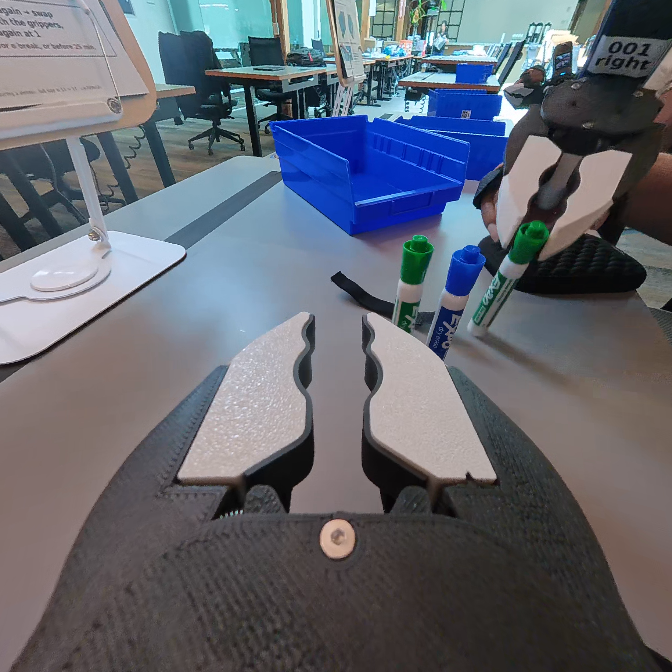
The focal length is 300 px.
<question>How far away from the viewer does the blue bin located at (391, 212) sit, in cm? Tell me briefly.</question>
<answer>The range from the camera to the blue bin located at (391, 212) is 43.1 cm.</answer>
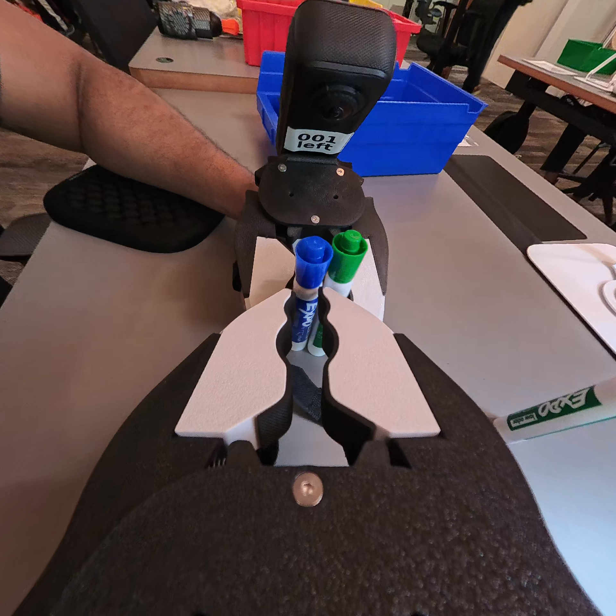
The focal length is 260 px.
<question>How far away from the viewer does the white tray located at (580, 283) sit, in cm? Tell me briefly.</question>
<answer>The range from the camera to the white tray located at (580, 283) is 30.9 cm.</answer>
